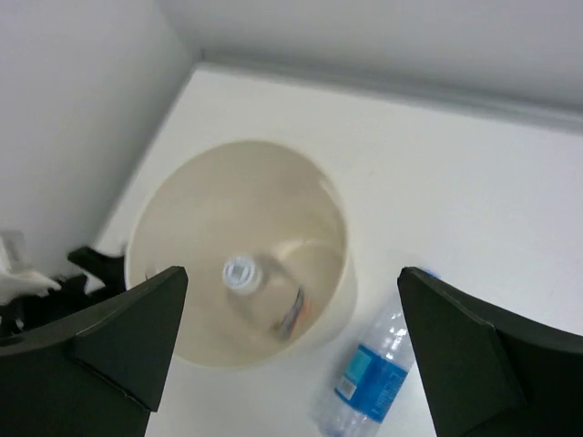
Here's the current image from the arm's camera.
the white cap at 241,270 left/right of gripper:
left
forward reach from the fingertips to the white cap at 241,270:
17.2 centimeters
